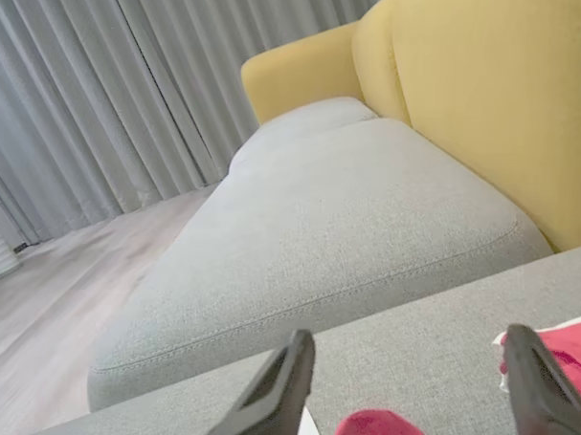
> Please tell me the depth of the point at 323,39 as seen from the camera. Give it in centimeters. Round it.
About 265 cm
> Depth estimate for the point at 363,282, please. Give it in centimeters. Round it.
About 49 cm
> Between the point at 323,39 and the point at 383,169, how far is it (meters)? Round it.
About 2.06 m
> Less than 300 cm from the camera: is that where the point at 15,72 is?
No
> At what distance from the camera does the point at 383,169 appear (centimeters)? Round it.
About 77 cm
